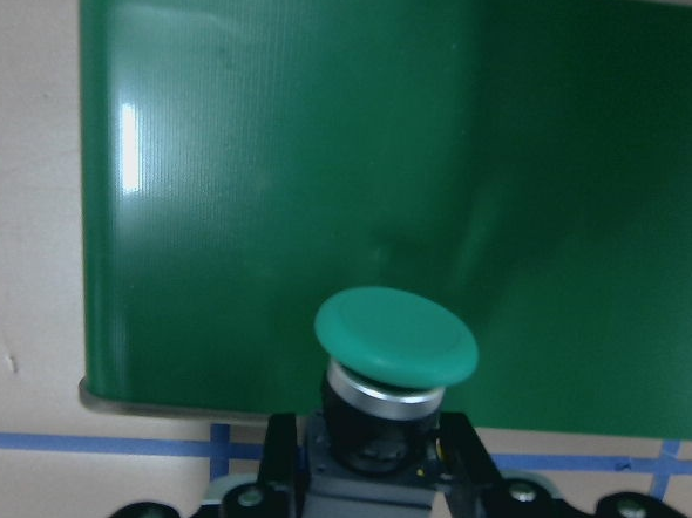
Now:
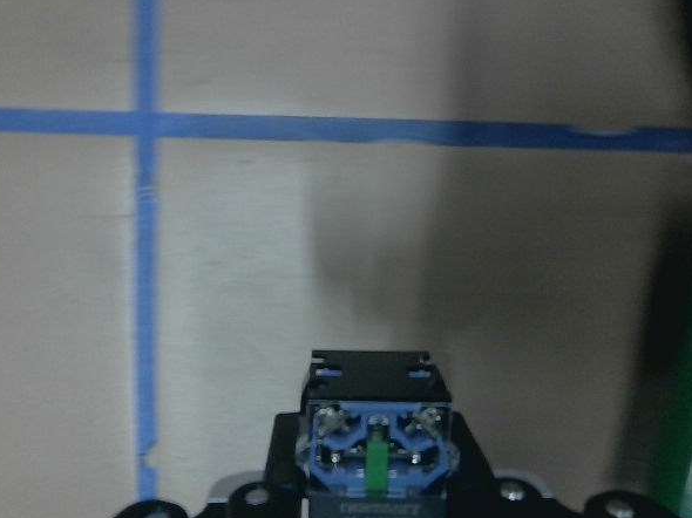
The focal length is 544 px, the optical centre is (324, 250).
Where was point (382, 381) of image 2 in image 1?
moved
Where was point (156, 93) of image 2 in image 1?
out of view
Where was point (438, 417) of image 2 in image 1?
moved
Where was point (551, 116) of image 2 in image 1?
out of view
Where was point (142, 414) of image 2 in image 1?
out of view
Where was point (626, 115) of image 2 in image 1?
out of view
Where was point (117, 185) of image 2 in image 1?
out of view
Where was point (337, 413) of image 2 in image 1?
moved
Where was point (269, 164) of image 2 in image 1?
out of view
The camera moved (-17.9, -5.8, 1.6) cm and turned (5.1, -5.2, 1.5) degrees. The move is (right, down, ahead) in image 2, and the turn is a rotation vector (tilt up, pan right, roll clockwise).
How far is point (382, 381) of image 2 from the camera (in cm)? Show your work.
Same point in image 1: it moved, so can't triangulate
Estimated depth ≈ 13.7 cm
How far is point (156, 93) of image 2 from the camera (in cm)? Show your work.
Same point in image 1: out of view, so can't triangulate
Estimated depth ≈ 22.6 cm
